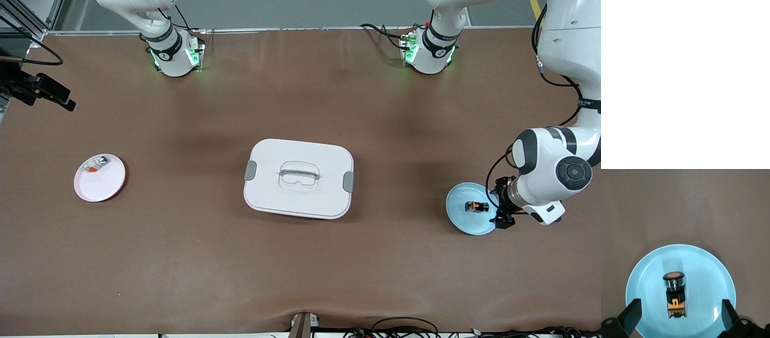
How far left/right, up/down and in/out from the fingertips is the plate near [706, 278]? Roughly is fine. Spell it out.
Right by thirty-nine millimetres, then up by fifteen millimetres, then forward by seventy-three millimetres.
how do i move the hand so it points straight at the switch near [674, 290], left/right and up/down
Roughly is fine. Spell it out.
Left by fourteen millimetres, then up by four millimetres.
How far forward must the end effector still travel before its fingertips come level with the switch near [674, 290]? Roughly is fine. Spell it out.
Forty-five millimetres.
